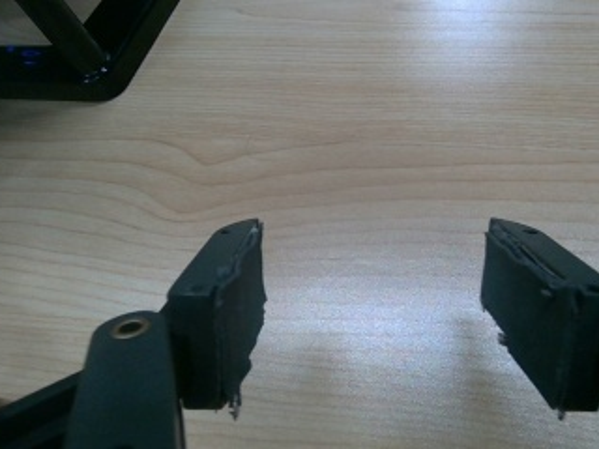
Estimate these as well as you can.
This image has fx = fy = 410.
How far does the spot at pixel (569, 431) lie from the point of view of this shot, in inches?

That's 4.3 in.

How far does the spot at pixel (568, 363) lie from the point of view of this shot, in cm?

About 6.5 cm from the camera.

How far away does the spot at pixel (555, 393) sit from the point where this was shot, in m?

The camera is 0.067 m from the spot at pixel (555, 393).

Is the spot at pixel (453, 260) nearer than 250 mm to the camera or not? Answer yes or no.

yes

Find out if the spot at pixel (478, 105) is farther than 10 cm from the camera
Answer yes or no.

yes

